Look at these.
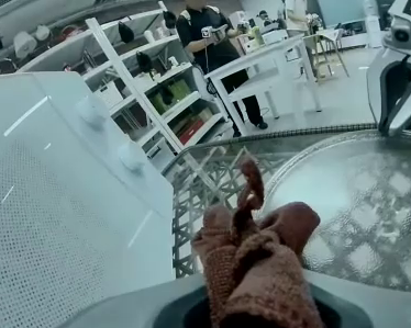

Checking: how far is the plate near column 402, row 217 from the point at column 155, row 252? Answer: They're about 23.5 centimetres apart.
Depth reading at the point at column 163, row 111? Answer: It's about 220.2 centimetres away.
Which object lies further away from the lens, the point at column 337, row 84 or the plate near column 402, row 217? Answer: That's the point at column 337, row 84.
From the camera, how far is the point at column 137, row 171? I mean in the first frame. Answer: Maybe 23.2 centimetres.
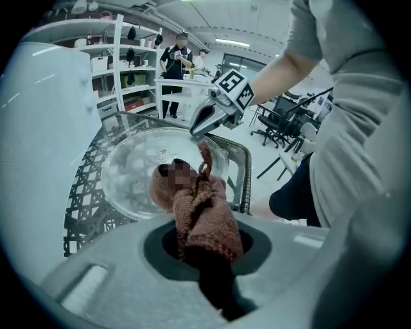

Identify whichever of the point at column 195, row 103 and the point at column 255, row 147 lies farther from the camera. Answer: The point at column 255, row 147.
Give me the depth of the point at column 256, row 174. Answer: It's roughly 115.0 centimetres from the lens.
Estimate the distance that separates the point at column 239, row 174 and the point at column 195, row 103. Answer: Around 107.0 centimetres, point to point.
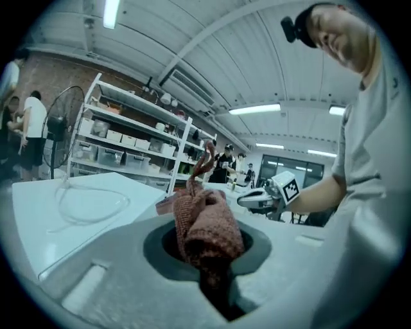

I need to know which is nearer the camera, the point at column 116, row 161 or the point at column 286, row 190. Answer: I'd say the point at column 286, row 190.
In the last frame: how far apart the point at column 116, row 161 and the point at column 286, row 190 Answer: My estimate is 195.1 centimetres.
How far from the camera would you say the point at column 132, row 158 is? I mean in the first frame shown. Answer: The depth is 22.1 centimetres.
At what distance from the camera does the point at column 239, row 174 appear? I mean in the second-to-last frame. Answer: 20.5 centimetres from the camera.
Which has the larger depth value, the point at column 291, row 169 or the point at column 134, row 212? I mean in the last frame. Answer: The point at column 291, row 169, it's more distant.
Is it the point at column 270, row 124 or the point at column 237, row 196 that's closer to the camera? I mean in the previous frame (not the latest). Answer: Going with the point at column 237, row 196.
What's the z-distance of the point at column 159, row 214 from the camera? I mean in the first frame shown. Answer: The depth is 21.4 centimetres.
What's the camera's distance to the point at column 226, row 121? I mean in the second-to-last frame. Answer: I'd say 26.7 centimetres.
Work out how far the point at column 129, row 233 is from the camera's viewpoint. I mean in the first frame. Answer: Around 15.0 centimetres.
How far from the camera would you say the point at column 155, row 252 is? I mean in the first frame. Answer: The camera is 15.8 centimetres from the point at column 155, row 252.
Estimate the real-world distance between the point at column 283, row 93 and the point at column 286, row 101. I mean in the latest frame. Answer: Best guess: 21.0 centimetres.
